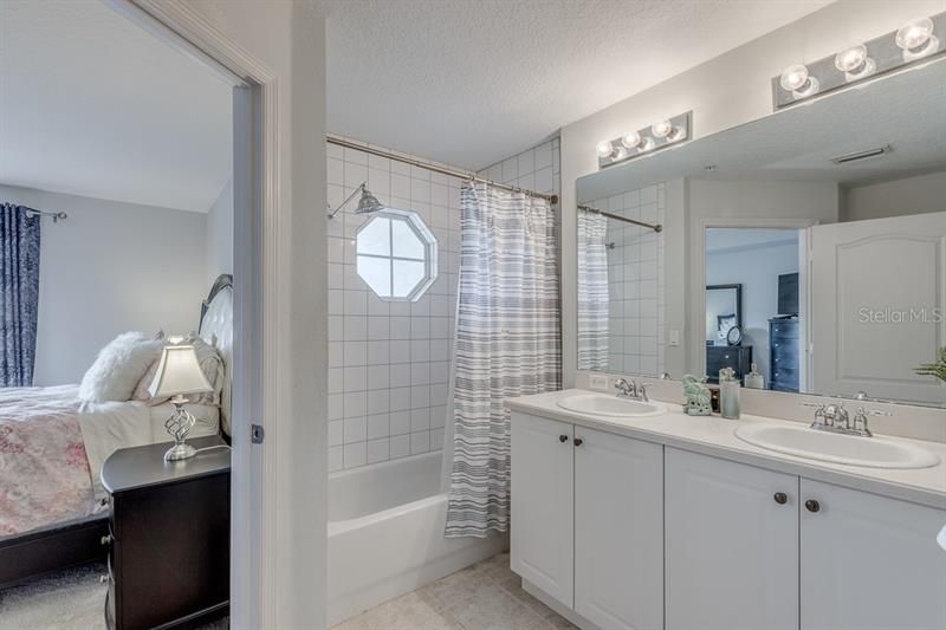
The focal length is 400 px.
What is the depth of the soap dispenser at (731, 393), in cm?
160.0
